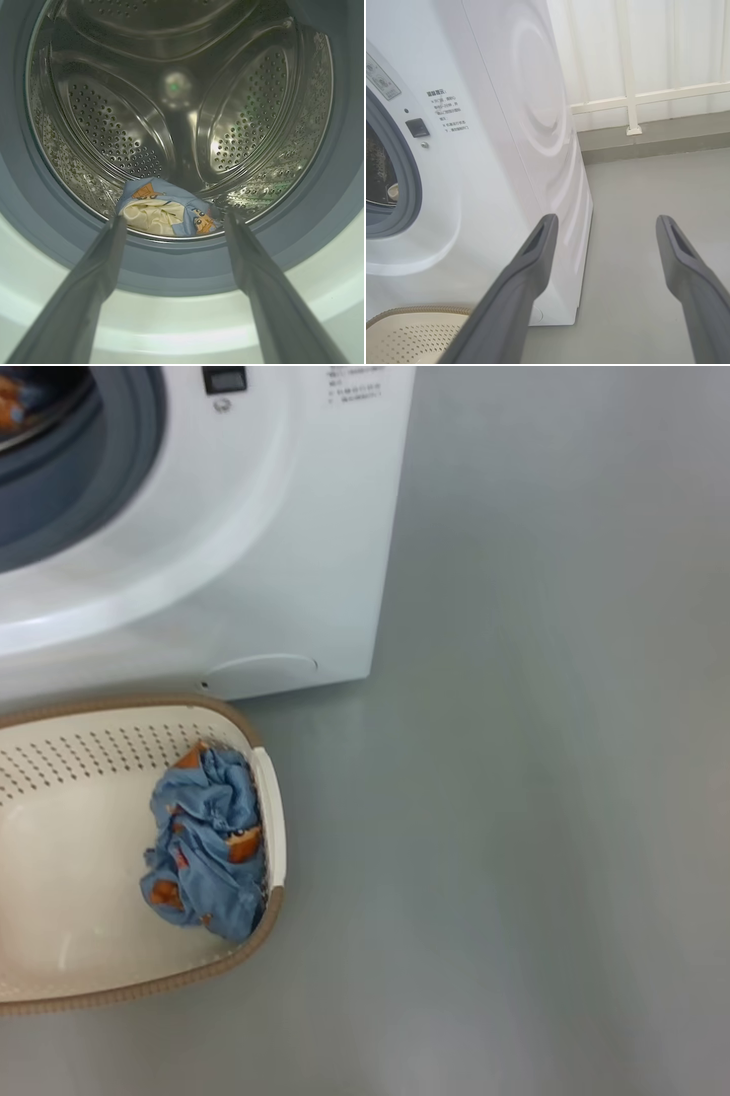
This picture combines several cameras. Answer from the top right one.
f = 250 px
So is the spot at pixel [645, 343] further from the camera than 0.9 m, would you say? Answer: No.
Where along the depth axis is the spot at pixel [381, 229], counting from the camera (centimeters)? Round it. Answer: 48 cm.
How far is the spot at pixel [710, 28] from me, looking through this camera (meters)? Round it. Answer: 0.93 m.
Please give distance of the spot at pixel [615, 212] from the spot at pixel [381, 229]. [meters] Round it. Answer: 0.62 m.
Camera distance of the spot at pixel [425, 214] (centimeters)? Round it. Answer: 44 cm.
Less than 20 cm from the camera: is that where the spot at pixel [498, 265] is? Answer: No.
